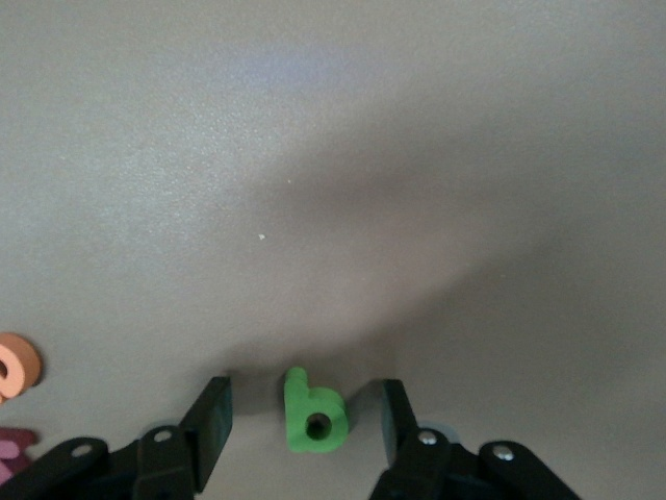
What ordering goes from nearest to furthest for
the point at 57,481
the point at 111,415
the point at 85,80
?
the point at 57,481, the point at 85,80, the point at 111,415

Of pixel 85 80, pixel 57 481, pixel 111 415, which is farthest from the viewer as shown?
pixel 111 415

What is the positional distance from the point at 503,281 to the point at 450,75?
3.00 inches

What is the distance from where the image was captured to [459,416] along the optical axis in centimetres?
16.1

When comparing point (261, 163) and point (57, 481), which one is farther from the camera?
point (261, 163)

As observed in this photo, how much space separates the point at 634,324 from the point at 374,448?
112mm

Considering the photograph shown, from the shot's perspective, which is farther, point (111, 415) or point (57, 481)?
point (111, 415)

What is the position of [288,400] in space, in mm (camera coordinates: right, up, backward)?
(-18, -56, -152)

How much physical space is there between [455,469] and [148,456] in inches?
3.20

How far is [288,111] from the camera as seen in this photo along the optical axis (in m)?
0.14

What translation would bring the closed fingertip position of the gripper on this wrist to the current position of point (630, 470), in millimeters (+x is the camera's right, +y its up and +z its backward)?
(132, -30, -1)

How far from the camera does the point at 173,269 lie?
15.1cm

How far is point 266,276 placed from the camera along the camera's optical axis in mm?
151

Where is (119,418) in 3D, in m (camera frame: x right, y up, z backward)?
(-0.088, -0.068, -0.163)

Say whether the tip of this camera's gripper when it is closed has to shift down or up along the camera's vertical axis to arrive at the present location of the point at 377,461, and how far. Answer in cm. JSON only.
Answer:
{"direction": "down", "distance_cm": 2.7}

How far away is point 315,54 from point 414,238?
72 millimetres

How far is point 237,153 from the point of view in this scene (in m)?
0.14

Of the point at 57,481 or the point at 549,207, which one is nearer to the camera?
the point at 57,481

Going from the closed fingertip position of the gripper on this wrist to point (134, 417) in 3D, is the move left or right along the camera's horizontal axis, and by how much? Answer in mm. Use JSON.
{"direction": "left", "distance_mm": 71}

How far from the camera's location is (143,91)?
139 millimetres

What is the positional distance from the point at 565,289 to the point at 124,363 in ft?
0.57

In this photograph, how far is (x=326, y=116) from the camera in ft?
0.46

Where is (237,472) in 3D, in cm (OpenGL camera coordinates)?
(-4.1, -9.2, -16.7)

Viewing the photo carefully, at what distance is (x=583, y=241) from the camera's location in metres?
0.15

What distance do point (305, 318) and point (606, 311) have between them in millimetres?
114

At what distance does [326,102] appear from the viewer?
13.9 centimetres

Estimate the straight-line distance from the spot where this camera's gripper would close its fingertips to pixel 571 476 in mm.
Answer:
114
